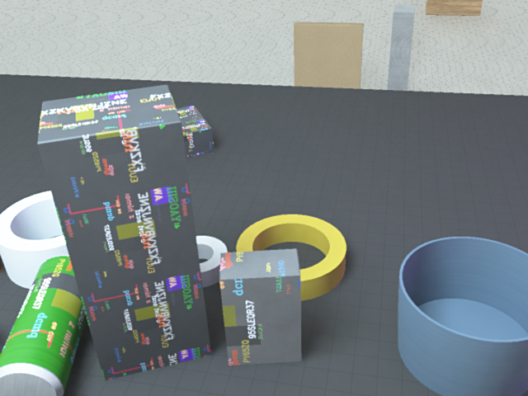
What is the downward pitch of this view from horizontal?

33 deg

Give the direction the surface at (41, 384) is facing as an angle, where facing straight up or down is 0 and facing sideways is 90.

90 deg

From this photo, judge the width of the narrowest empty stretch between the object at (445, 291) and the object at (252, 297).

8 centimeters

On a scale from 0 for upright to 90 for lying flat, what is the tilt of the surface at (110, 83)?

90 deg

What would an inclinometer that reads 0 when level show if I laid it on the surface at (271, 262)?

0 deg

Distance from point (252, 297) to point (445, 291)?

19 centimeters

